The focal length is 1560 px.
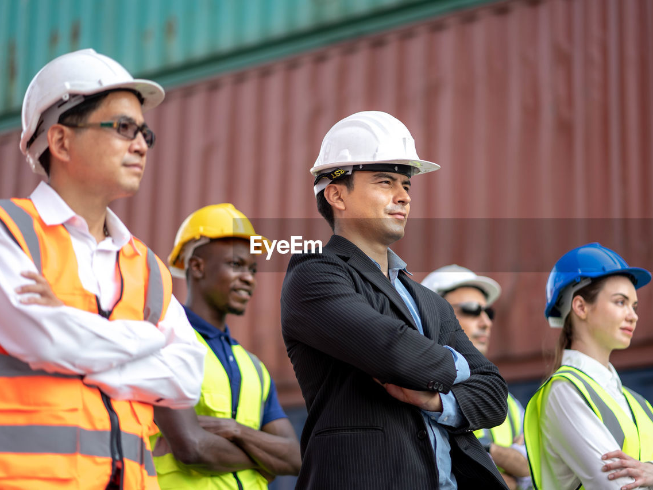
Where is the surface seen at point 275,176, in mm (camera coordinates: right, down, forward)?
(-424, -573, 13075)

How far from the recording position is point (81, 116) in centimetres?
434

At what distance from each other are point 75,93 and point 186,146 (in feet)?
31.9

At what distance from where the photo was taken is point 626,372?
996 centimetres

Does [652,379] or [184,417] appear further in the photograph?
[652,379]

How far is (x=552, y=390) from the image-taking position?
6.04m

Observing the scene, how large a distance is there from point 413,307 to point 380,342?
763 millimetres

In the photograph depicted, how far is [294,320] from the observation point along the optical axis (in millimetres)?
4521

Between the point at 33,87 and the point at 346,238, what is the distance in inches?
44.7

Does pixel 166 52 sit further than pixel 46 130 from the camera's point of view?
Yes

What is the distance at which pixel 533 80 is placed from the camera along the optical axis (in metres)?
11.3

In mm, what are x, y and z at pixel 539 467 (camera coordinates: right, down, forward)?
(839, 875, 6124)

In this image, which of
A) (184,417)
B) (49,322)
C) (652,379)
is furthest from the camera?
(652,379)

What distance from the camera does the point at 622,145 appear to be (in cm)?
1057

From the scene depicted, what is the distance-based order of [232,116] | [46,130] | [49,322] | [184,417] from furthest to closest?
1. [232,116]
2. [184,417]
3. [46,130]
4. [49,322]

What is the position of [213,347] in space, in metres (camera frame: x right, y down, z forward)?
(-0.48, 0.44, 6.65)

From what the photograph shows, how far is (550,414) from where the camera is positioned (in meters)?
5.97

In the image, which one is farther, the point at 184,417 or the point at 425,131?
the point at 425,131

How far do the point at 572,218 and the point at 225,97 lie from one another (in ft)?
14.1

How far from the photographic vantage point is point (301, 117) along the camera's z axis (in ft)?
42.9

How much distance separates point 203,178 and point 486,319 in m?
5.78

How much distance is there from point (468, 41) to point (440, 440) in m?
7.91

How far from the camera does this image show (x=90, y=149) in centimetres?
430
